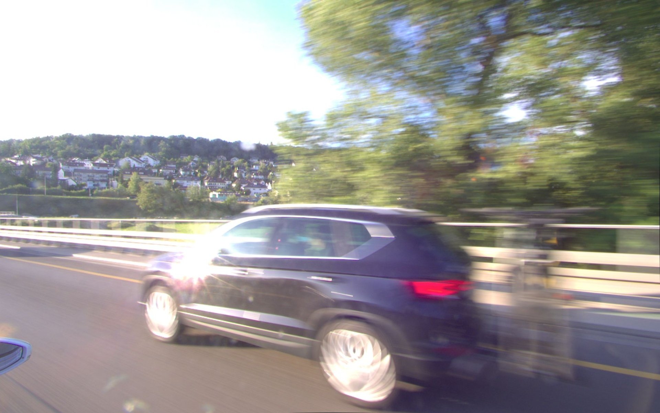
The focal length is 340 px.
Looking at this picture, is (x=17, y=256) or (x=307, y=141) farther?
(x=307, y=141)

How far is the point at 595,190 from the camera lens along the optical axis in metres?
17.8

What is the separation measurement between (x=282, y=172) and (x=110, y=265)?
10.1 metres

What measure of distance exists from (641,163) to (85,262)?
24698 millimetres

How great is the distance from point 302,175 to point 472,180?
362 inches

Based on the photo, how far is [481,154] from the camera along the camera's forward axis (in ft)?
64.8

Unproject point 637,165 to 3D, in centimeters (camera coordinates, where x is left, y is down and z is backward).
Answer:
(-1562, -230, -1714)

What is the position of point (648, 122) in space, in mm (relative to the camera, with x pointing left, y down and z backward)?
(-24754, -6746, -26265)

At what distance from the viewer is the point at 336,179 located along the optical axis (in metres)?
19.0

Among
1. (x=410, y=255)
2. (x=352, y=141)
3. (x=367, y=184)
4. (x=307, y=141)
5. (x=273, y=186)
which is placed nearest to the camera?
(x=410, y=255)

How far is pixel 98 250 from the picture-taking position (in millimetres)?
13242

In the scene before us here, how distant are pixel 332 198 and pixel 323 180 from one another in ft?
3.47

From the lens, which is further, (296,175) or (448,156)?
(296,175)

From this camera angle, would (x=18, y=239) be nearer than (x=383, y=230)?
No

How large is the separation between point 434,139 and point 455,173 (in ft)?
7.44

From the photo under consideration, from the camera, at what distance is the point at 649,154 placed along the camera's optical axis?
1717 centimetres

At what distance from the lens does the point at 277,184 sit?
18.8 metres

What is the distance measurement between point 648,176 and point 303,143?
64.4 ft

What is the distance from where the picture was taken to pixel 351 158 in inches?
682

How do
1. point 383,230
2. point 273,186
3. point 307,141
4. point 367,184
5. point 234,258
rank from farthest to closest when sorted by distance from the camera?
point 273,186
point 307,141
point 367,184
point 234,258
point 383,230

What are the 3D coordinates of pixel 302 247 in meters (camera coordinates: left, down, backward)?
(0.25, 0.30, -3.07)

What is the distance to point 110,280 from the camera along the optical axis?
308 inches

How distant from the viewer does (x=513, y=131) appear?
54.6ft
